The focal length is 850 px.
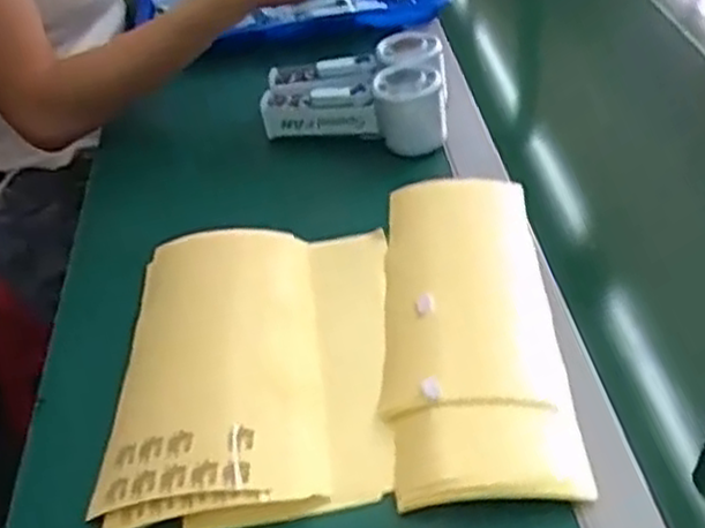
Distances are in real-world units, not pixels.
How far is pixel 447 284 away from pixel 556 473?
153 millimetres

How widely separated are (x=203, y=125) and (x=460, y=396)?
392 millimetres

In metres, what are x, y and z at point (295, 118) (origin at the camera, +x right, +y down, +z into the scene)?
(-0.047, -0.122, 0.705)

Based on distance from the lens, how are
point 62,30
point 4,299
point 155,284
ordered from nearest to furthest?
1. point 155,284
2. point 62,30
3. point 4,299

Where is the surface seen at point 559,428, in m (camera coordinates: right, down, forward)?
(0.113, 0.090, 0.467)

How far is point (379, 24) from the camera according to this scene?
83.4 centimetres

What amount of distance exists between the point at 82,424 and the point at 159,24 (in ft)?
1.211

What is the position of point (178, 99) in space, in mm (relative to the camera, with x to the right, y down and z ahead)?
(-161, -153, 789)

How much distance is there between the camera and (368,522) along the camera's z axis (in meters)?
0.456

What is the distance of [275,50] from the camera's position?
83.1cm

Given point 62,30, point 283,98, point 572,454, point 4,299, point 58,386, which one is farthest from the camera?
point 4,299

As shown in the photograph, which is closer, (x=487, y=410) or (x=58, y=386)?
(x=487, y=410)

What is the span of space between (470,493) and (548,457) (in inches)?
1.80

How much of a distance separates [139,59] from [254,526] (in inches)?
18.15

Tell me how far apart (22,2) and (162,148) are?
0.185 meters

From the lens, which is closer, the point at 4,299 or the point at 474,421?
the point at 474,421

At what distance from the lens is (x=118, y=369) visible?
0.552 m

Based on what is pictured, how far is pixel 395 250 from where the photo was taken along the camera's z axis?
0.607 meters

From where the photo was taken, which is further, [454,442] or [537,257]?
[537,257]

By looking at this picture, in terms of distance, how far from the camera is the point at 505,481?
440 millimetres

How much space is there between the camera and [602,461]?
1.521ft

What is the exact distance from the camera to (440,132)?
2.279 ft

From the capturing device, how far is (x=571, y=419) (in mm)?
475
